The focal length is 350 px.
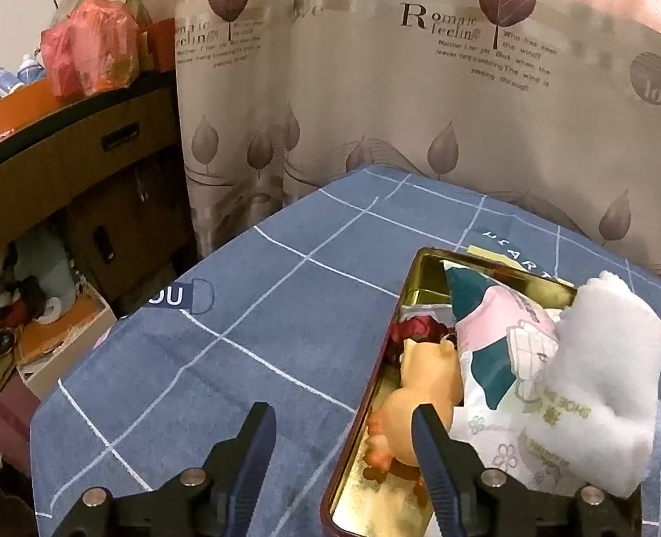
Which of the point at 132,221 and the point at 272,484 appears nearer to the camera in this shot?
the point at 272,484

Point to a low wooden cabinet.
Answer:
(10, 193)

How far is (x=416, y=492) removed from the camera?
0.535ft

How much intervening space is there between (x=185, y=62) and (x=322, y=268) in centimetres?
43.2

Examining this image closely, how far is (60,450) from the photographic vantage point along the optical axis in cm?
16.4

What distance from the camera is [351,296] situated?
0.308 meters

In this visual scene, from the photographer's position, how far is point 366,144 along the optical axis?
22.34 inches

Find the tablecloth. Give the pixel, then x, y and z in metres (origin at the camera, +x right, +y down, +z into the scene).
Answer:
[264,334], at (-0.053, 0.052, 0.268)

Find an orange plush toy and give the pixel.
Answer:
(416, 396)

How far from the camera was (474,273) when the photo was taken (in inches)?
8.41

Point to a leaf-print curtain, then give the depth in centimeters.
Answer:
(462, 97), 43.2 centimeters

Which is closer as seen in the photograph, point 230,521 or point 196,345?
point 230,521

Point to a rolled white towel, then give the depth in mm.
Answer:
(611, 368), 96 mm

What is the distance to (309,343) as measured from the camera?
10.35 inches

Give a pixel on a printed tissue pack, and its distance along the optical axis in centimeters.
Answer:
(501, 357), 14.8 centimeters

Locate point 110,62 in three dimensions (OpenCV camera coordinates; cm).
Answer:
(-42.8, -42.2, 49.1)

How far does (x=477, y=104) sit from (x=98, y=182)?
0.688m

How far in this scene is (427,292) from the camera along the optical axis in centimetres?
30.5

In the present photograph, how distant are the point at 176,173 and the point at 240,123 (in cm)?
25.0

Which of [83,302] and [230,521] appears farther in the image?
[83,302]

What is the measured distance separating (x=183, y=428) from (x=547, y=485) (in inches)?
8.56

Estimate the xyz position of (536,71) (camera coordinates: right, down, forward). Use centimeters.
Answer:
(26.6, -27.5, 34.8)

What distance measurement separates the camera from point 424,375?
177 mm
